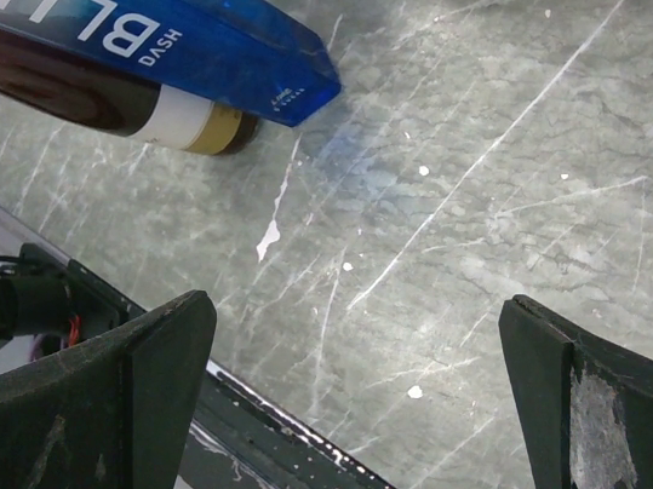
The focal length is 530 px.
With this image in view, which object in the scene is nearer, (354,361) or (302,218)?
(354,361)

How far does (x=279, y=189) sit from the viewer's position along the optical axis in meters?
0.449

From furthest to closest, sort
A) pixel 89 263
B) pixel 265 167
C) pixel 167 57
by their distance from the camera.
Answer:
pixel 89 263 → pixel 265 167 → pixel 167 57

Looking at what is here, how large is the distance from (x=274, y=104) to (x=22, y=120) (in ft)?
1.448

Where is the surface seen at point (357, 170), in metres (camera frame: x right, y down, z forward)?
(0.025, -0.058, 0.406)

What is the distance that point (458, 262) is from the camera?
0.359m

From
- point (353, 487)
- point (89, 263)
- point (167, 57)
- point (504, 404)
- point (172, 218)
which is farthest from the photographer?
point (89, 263)

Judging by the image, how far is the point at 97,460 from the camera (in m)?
0.093

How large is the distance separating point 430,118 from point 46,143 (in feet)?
1.604

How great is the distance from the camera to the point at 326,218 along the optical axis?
422 millimetres

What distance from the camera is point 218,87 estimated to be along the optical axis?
0.353 m

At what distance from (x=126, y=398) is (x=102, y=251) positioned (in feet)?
1.708

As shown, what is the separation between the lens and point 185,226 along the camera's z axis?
1.680 feet

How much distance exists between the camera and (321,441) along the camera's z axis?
42.0cm

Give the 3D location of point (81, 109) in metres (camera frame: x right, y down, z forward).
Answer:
(-0.158, -0.088, 0.356)

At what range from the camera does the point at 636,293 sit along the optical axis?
29.6 centimetres

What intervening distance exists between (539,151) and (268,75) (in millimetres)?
189

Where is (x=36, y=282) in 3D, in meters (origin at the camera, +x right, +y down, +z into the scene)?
(-0.295, 0.039, 0.566)

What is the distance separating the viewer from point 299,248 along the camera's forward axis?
0.436 m

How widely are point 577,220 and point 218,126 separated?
0.279m

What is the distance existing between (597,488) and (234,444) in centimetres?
42.7

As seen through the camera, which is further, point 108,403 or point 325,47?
point 325,47

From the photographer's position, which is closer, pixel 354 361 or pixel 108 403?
pixel 108 403
